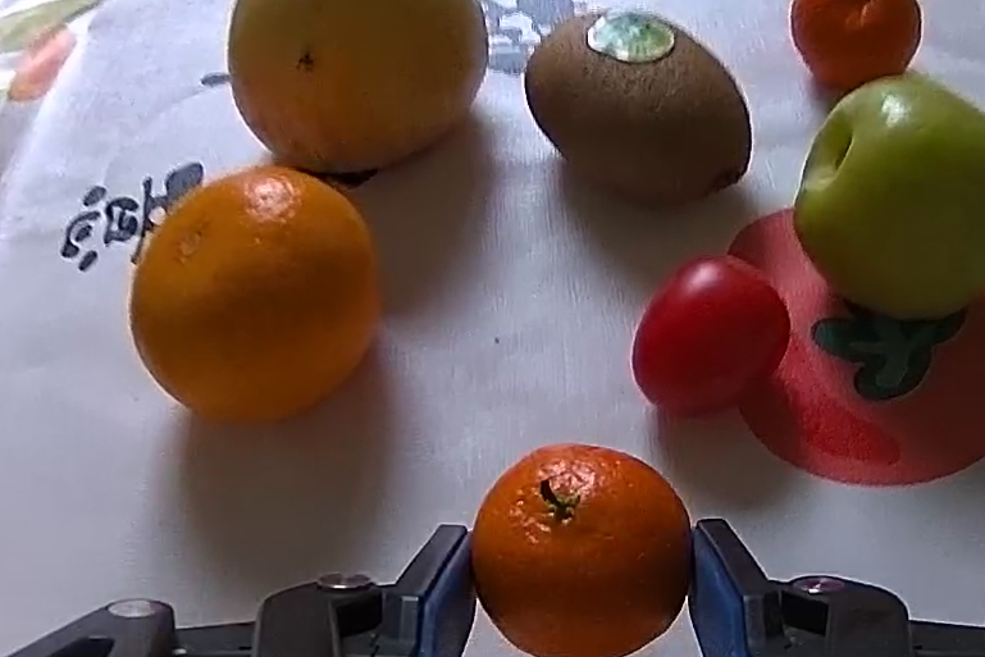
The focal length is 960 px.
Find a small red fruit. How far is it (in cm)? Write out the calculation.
Location: (711, 336)
Opposite edges: (647, 398), (766, 279)
Size in pixels = sqrt((766 - 647)**2 + (398 - 279)**2) = 168 px
True size ~ 3.5 cm
Depth = focal length * true size / size in pixels = 960 * 3.5 / 168 = 20.0 cm
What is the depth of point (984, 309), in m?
0.218
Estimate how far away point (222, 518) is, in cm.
20.0
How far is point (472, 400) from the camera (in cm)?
21.5
